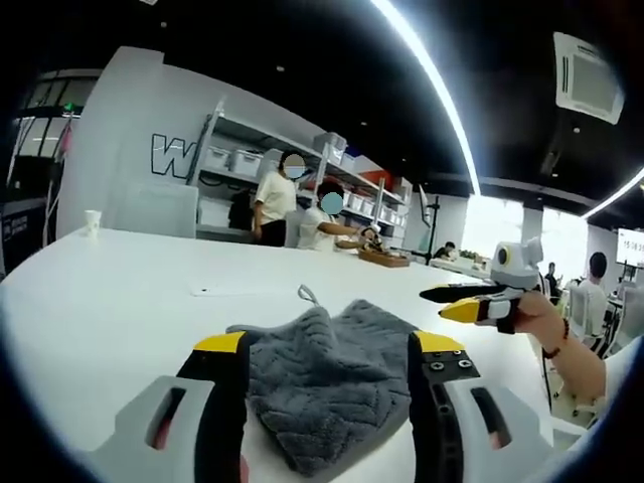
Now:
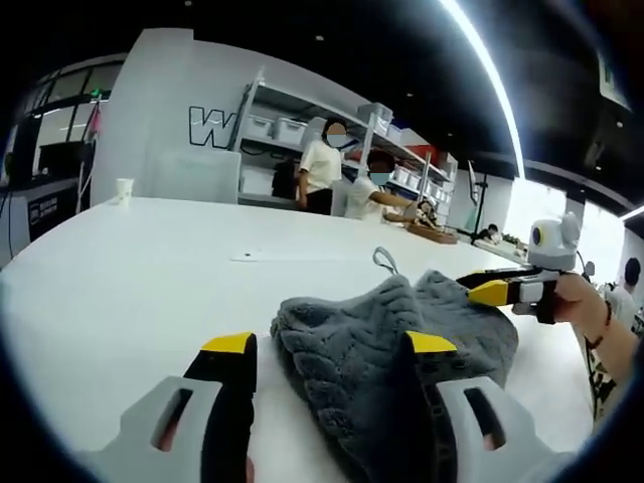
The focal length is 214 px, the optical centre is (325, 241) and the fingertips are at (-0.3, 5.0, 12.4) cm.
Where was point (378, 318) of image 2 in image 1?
[299, 339]
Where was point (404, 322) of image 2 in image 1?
[314, 342]
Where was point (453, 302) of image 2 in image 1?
[375, 325]
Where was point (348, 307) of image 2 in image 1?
[276, 332]
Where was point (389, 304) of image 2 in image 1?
[307, 329]
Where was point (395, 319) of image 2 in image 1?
[309, 340]
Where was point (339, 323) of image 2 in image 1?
[267, 343]
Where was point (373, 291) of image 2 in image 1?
[297, 319]
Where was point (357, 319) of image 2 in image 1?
[283, 340]
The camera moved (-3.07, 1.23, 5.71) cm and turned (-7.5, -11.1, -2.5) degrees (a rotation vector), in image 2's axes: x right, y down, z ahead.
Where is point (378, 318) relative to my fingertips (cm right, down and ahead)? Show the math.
Match in image 1: (299, 339)
Lens distortion: too large to triangulate
Estimated depth ≈ 14.4 cm
Right of the camera ≈ 3.9 cm
Down from the camera ≈ 5.6 cm
Offset = (right, down, depth) − fingertips = (3.9, 5.6, 14.4) − (-0.3, 5.0, 12.4) = (4.2, 0.6, 2.0) cm
Would closing now pinch that exact spot? no
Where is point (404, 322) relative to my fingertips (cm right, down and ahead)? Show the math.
Match in image 1: (314, 342)
Lens distortion: too large to triangulate
Estimated depth ≈ 13.5 cm
Right of the camera ≈ 5.5 cm
Down from the camera ≈ 5.7 cm
Offset = (right, down, depth) − fingertips = (5.5, 5.7, 13.5) − (-0.3, 5.0, 12.4) = (5.8, 0.7, 1.1) cm
Would closing now pinch that exact spot? no
